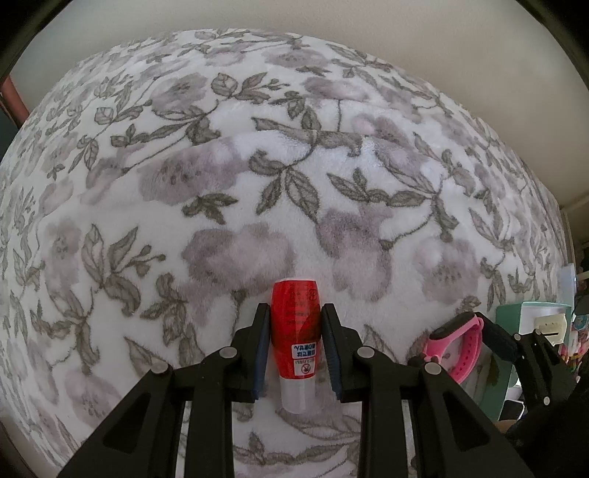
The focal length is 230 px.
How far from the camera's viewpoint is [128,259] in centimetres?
11.8

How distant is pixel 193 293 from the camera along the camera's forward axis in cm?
12.0

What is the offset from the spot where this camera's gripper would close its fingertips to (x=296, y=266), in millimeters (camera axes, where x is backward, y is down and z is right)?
(-1, -27, 2)

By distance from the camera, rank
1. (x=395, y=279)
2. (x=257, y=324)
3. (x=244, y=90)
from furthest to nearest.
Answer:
(x=244, y=90)
(x=395, y=279)
(x=257, y=324)

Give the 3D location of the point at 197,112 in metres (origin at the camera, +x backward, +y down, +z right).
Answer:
(-0.153, -0.119, -0.081)

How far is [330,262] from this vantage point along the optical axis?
0.442 ft

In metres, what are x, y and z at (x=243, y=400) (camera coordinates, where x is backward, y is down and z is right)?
(-0.067, 0.053, -0.018)

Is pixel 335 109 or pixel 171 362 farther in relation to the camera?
pixel 335 109

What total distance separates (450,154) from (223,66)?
0.260m

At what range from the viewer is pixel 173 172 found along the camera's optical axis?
0.129 meters

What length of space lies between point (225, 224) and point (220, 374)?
9.0 centimetres

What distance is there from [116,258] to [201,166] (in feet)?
0.281

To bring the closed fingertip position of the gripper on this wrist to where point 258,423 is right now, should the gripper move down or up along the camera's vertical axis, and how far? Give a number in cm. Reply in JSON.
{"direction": "down", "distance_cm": 6.7}

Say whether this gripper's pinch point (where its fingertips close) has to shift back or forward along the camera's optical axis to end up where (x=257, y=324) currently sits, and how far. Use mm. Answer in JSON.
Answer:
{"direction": "back", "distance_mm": 32}

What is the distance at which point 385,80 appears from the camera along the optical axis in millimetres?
197

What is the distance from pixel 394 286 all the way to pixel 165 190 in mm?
165

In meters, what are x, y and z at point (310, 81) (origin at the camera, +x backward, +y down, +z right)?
(-0.177, -0.169, 0.017)

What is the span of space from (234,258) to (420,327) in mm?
131

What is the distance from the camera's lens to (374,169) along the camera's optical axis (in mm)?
155

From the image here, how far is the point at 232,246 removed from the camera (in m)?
0.130

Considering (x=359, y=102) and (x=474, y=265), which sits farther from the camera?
(x=359, y=102)

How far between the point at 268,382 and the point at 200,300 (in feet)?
0.199

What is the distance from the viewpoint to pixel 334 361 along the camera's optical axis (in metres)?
0.082

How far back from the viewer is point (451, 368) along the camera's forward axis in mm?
127

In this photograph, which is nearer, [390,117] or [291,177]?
[291,177]

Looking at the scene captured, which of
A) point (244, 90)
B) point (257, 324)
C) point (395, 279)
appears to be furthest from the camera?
point (244, 90)

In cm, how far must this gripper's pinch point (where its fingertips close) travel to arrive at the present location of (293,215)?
5.8
